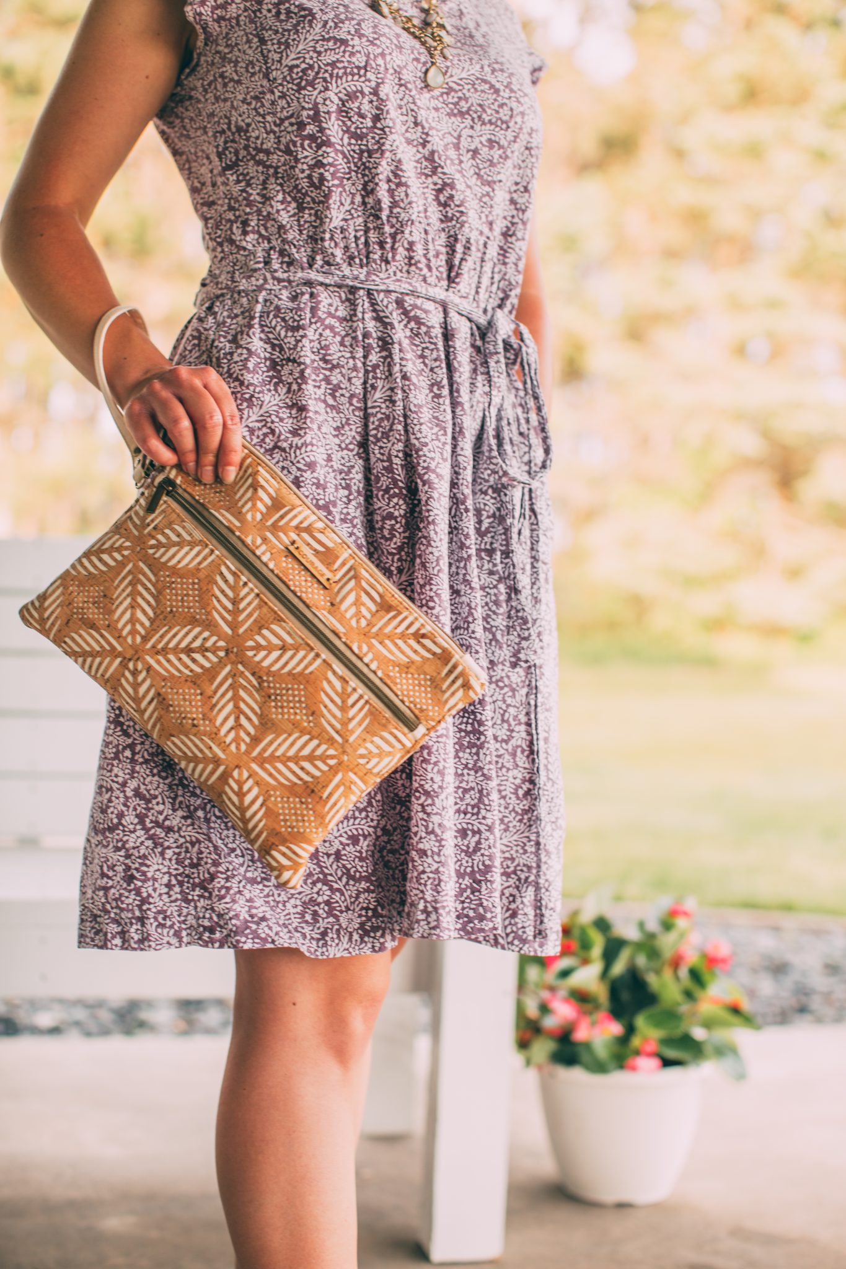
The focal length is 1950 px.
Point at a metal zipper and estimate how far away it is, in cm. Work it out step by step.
Pixel: (287, 600)
Edges: (157, 481), (416, 727)
Size in the image = √((416 - 157)² + (727 - 481)²) = 357 px
Actual size ≈ 30.5 cm
Depth = focal length × actual size / size in the image = 1950 × 30.5 / 357 = 166.6 cm
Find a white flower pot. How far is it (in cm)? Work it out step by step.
Pixel: (621, 1129)
Edges: (550, 1139), (698, 1121)
Size in the image = √((698 - 550)² + (1139 - 1121)²) = 149 px
Actual size ≈ 21.2 cm
Depth = focal length × actual size / size in the image = 1950 × 21.2 / 149 = 277.4 cm
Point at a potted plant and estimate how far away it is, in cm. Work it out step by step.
Pixel: (628, 1045)
Edges: (610, 1202), (659, 900)
Size in the image = √((659 - 610)² + (1202 - 900)²) = 306 px
Actual size ≈ 43.8 cm
Depth = focal length × actual size / size in the image = 1950 × 43.8 / 306 = 279.1 cm
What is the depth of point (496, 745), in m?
1.906
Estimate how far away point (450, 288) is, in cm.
188.6
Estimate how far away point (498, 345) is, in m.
1.926
